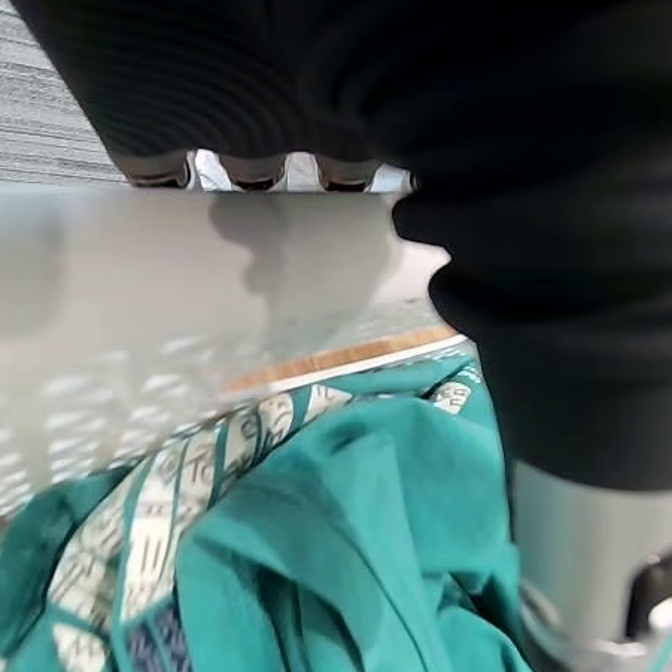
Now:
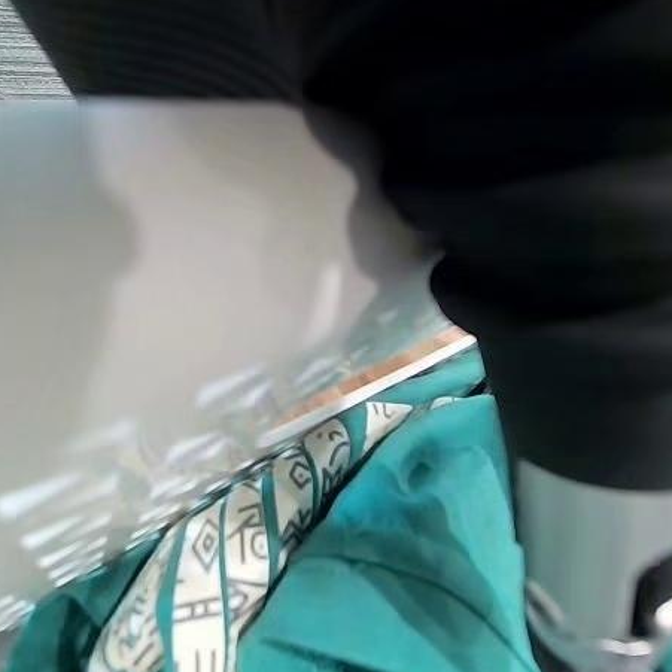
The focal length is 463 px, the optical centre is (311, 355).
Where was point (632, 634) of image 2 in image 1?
on the gripper
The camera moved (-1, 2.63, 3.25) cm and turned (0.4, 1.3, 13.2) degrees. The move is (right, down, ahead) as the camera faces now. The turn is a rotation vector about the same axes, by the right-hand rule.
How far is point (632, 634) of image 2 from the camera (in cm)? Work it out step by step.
Same point in image 1: it moves with the camera, so can't triangulate
Depth ≈ 6.7 cm
